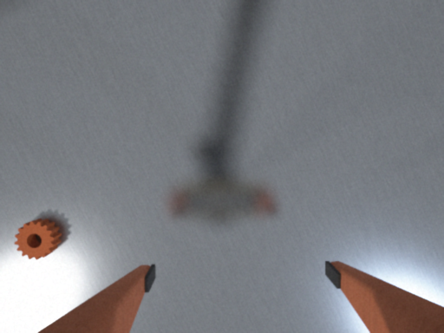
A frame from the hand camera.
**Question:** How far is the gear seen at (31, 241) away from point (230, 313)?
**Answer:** About 5.6 in

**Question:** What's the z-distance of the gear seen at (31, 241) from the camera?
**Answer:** About 8.5 in

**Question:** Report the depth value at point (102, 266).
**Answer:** About 8.8 in

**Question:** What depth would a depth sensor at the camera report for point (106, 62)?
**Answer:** About 8.6 in

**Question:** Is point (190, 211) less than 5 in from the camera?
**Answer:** No

